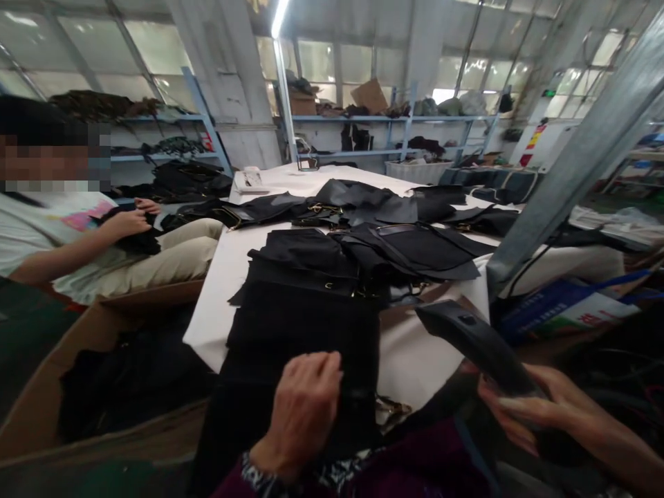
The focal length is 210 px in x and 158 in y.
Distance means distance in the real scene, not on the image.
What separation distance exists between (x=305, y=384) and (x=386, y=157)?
15.719 feet

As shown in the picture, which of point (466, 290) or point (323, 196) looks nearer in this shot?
point (466, 290)

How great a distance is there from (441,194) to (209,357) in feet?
3.92

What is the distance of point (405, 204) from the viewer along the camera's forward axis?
0.83 metres

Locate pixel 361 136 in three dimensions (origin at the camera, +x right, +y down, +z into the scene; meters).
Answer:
(0.502, -2.432, 3.518)

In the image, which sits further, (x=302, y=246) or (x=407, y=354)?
(x=302, y=246)

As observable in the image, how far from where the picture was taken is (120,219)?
0.72 metres

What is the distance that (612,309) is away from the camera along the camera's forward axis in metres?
0.63

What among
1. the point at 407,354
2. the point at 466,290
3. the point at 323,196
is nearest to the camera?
the point at 407,354

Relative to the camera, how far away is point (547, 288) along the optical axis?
0.73 metres

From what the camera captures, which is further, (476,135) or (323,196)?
(476,135)

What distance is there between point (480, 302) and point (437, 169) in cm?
357.6

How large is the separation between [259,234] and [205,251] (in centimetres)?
24.5

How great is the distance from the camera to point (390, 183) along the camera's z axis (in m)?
1.43

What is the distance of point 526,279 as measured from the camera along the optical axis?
2.128 feet

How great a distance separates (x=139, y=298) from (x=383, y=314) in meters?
0.89

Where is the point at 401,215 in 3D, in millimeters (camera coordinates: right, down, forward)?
(257, -162, 769)

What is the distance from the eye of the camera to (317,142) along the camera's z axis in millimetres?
3713

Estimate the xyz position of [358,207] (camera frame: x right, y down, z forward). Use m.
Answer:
(0.103, -0.203, 0.789)

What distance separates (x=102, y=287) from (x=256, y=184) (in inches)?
40.91

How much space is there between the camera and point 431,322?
0.27 metres

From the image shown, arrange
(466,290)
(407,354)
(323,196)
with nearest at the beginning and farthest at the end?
(407,354), (466,290), (323,196)

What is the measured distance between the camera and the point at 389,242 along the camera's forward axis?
566 millimetres
